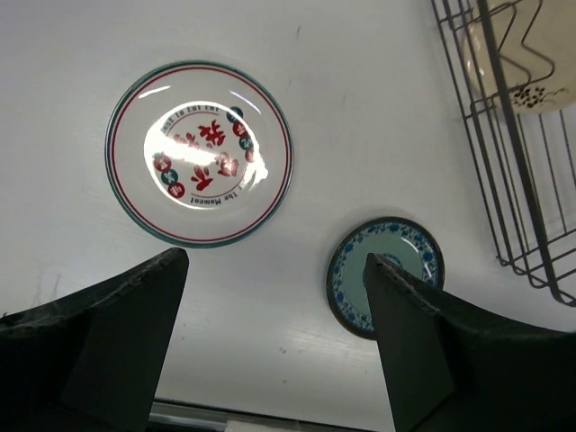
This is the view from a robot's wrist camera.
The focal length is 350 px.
would the white plate at (199, 141) be more than 11cm across
yes
How much distance separates the camera from the white plate at (199, 141)? Answer in cm.
35
I'd like the distance from the camera to the rack at (536, 159). Answer in cm.
45
Quick one: depth of the cream plate at (551, 38)? Answer in cm.
35
